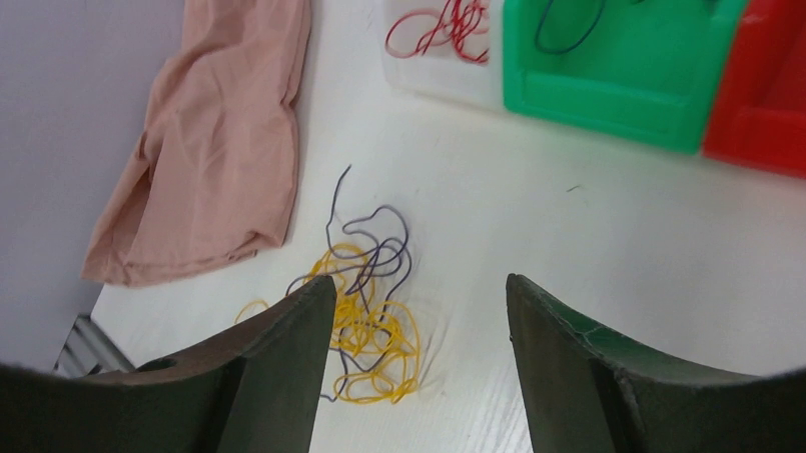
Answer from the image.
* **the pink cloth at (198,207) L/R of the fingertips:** left
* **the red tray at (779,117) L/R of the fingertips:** right
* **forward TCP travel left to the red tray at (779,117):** 0.076m
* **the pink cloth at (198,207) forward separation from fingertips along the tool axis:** 0.261m
